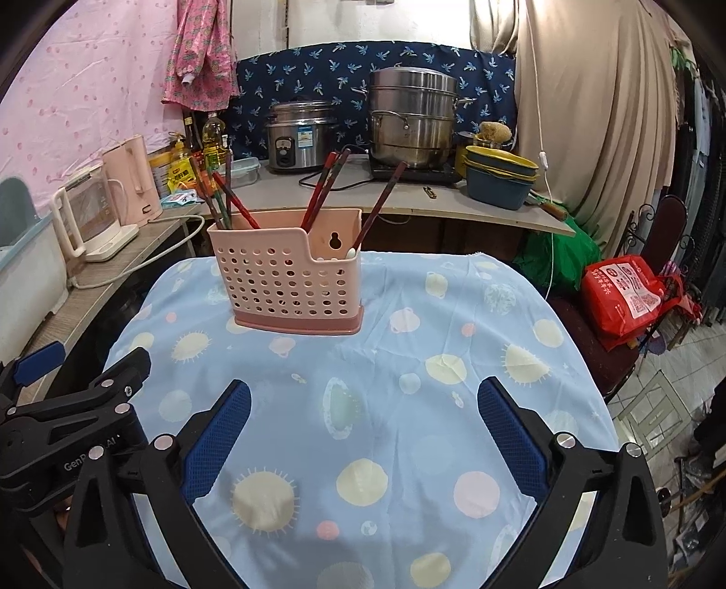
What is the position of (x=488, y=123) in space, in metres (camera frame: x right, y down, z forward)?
(0.428, -0.629, 0.757)

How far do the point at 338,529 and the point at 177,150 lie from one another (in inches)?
43.04

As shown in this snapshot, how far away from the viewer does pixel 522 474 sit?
0.202 feet

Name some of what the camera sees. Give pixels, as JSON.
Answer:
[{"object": "red bag", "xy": [624, 292]}]

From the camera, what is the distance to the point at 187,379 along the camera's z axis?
0.30 m

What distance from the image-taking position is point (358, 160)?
1.04 meters

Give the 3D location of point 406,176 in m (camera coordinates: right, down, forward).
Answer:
(0.126, -0.385, 0.781)

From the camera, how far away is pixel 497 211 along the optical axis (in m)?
0.68

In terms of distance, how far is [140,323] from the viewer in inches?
14.40

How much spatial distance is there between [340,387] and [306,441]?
0.07 m

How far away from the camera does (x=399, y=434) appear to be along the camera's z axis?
0.26 metres

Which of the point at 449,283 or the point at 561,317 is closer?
the point at 449,283

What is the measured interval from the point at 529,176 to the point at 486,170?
12.6 centimetres

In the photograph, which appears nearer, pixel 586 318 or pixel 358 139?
pixel 586 318

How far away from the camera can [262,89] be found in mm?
877

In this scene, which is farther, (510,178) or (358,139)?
(358,139)

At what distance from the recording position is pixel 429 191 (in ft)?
2.44
